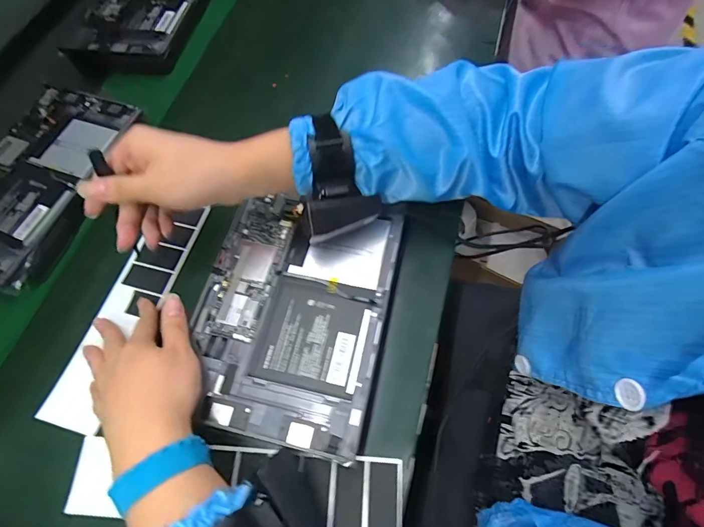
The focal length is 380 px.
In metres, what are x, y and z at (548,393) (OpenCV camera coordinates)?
(0.190, 0.126, 0.369)

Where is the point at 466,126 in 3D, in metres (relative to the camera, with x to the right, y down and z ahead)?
(0.091, -0.108, 0.303)

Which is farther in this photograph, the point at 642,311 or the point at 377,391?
the point at 377,391

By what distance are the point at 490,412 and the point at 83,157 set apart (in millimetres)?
560

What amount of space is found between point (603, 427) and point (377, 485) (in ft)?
0.560

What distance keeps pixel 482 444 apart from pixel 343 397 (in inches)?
8.37

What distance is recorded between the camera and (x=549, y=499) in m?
0.306

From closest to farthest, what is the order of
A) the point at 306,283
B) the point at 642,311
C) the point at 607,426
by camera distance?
the point at 642,311
the point at 607,426
the point at 306,283

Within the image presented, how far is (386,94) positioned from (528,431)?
1.081ft

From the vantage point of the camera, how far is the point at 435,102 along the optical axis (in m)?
0.301

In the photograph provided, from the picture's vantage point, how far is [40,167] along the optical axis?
45.0cm

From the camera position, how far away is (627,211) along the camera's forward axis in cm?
25.6

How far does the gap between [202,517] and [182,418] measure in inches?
2.67

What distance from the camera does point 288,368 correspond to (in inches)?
12.67

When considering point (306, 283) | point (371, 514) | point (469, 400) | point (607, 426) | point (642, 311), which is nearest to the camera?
point (642, 311)

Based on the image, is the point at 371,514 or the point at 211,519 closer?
the point at 211,519

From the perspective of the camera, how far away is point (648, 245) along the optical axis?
0.253 meters

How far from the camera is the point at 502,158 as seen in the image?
318 mm

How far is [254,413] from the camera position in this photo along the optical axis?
1.018 ft

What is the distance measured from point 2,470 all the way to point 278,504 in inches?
9.70

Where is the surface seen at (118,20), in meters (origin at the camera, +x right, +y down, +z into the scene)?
(-0.338, -0.352, 0.552)

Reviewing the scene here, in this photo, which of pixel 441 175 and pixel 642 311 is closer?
pixel 642 311

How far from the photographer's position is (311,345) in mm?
328
